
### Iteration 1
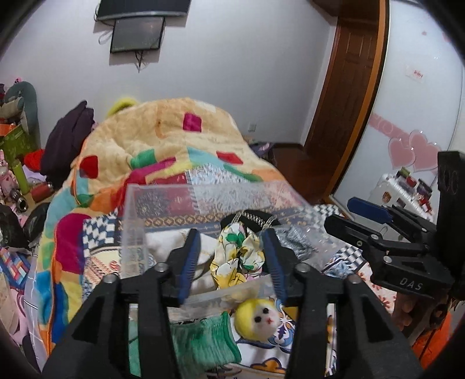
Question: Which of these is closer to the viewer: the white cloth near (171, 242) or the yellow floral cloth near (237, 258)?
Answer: the white cloth

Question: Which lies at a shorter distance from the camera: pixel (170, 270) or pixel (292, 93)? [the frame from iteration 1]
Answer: pixel (170, 270)

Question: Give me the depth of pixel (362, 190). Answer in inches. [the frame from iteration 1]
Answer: 42.0 in


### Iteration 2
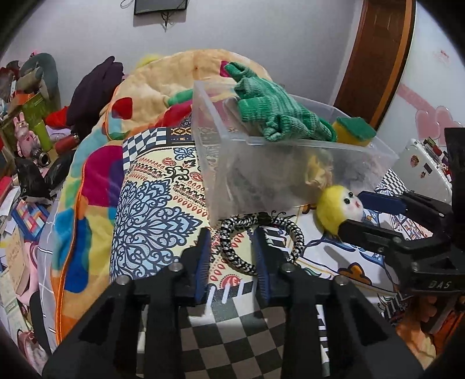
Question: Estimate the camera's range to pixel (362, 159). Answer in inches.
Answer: 5.6 in

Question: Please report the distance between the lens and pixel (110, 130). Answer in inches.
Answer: 16.8 in

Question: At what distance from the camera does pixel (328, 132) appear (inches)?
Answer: 5.4 in

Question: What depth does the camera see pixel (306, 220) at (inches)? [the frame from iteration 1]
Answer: 10.5 in

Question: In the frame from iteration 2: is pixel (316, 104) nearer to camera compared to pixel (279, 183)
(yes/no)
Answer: no

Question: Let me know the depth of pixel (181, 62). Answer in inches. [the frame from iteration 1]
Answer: 45.2 in

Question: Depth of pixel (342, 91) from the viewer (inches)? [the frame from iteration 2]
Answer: 67.0 in

